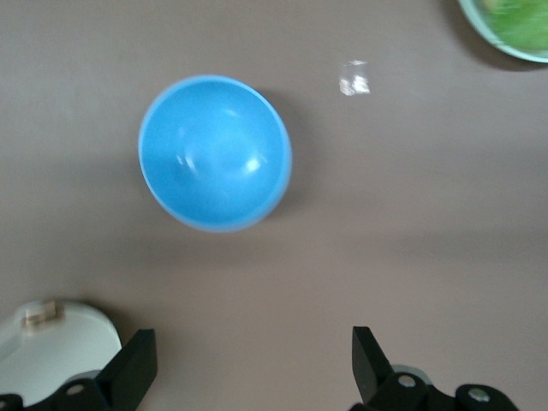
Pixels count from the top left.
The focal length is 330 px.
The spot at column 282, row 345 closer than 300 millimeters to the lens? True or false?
False.
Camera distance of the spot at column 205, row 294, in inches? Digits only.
15.7
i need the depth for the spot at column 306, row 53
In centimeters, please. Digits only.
32.3
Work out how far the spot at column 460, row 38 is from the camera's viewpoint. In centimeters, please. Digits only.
31.1
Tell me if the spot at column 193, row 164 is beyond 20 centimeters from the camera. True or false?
True.
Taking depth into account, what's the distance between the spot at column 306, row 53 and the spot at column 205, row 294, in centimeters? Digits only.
29.0
